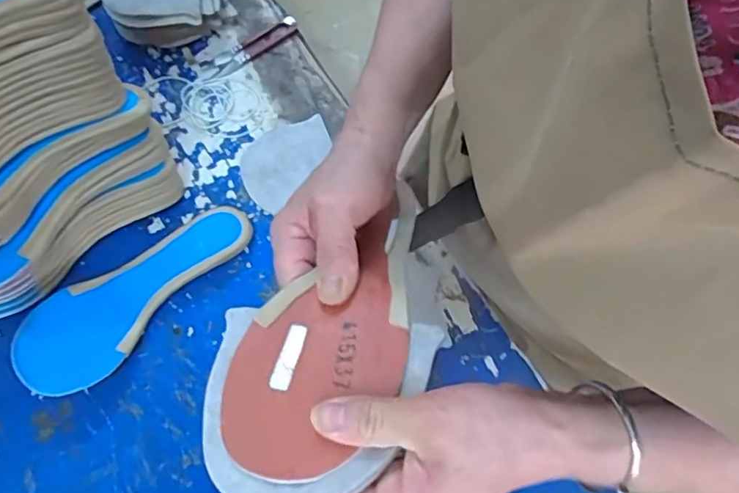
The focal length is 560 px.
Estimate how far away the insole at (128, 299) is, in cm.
51.4
